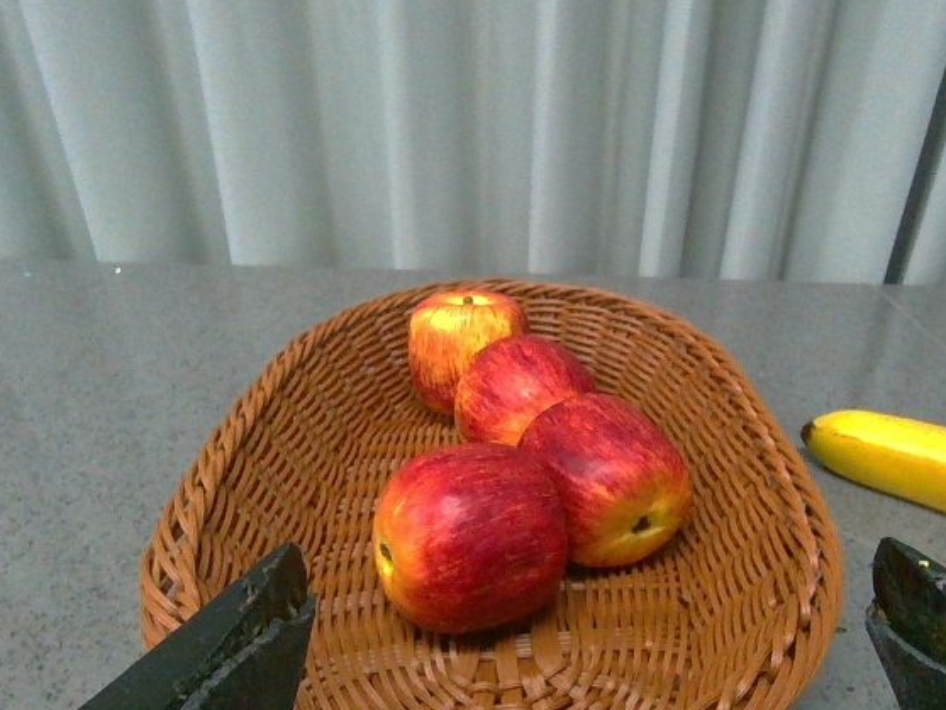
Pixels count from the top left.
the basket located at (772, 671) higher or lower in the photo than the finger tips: Lower
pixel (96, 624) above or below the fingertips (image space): Below
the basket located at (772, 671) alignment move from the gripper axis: Right by 60 millimetres and down by 82 millimetres
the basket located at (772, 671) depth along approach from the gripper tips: 44 millimetres
